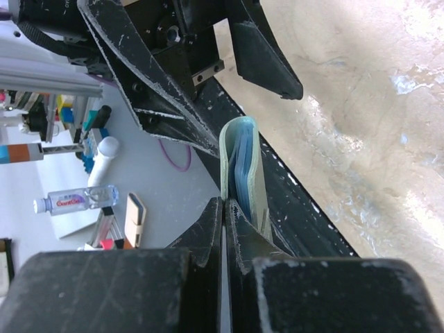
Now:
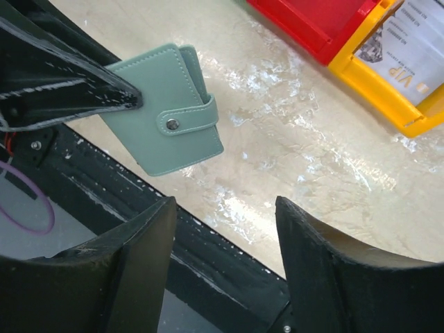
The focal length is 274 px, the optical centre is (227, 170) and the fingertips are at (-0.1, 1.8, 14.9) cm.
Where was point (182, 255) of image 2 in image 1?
[290, 239]
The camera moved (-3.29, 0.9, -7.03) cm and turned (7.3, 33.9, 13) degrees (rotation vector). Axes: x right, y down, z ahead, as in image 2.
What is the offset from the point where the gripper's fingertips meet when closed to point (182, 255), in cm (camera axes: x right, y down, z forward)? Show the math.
Match in image 1: (290, 239)
Lens distortion: small
Corrected for the turn = (290, 239) rotated by (-7.3, -33.9, -13) degrees = (143, 283)
Disparity in x = 143 - 182 = -39 px
Pixels from centre = 143 - 227 = -84 px
Depth = (focal length * move right - pixels from centre * move ahead) / disparity = (274 * (-3.29) - (-84) * (-7.03)) / (-39) = (-901.46 - 590.52) / (-39) = -1491.98 / (-39) = 38.3 cm
Right of the camera = (x - centre x) * depth / focal length = (182 - 227) * 38.3 / 274 = -6.3 cm
Down from the camera = (y - centre y) * depth / focal length = (255 - 170) * 38.3 / 274 = 11.9 cm
Offset = (right, down, depth) - fingertips = (-6.3, 11.9, 38.3) - (-0.1, 1.8, 14.9) = (-6.2, 10.1, 23.4) cm
If I closed now, would that point be between the fingertips? no
